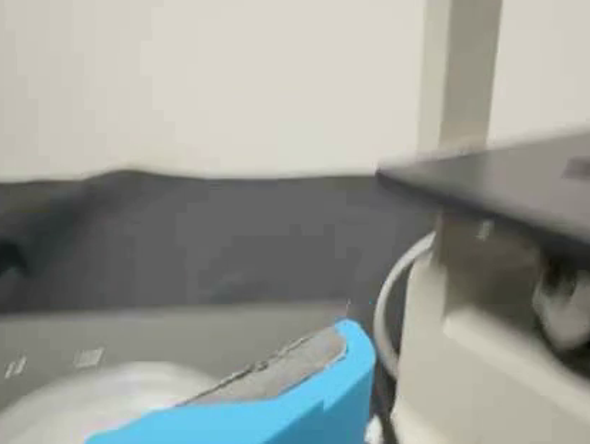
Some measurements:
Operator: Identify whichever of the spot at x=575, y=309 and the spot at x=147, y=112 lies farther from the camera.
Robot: The spot at x=147, y=112.
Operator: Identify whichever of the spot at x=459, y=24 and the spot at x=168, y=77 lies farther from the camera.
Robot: The spot at x=168, y=77.
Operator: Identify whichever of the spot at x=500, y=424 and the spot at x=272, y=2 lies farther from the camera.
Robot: The spot at x=272, y=2.
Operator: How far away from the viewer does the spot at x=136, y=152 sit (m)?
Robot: Somewhere near 0.892 m.
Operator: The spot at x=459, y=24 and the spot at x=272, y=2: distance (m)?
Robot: Just about 0.486 m.
